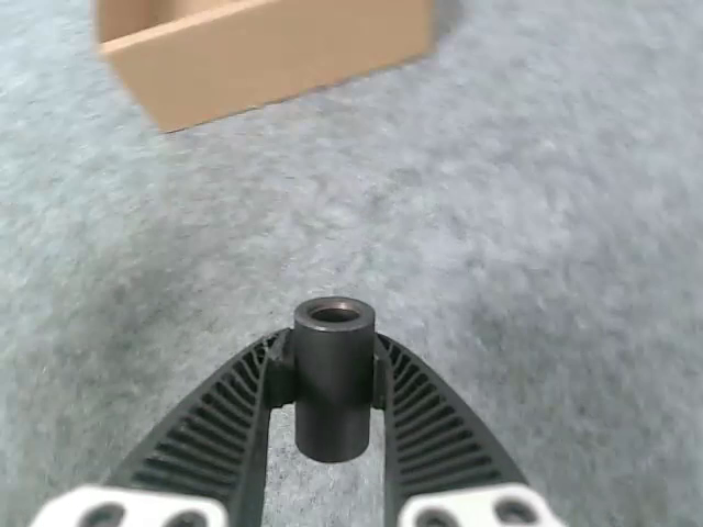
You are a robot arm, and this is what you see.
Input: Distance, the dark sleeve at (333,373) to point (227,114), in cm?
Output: 26.0
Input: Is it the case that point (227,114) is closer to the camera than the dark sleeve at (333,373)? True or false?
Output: False
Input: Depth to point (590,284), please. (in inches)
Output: 9.3
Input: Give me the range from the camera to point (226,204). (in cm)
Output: 29.5
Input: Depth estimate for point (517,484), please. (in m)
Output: 0.080
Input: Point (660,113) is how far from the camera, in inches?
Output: 10.7
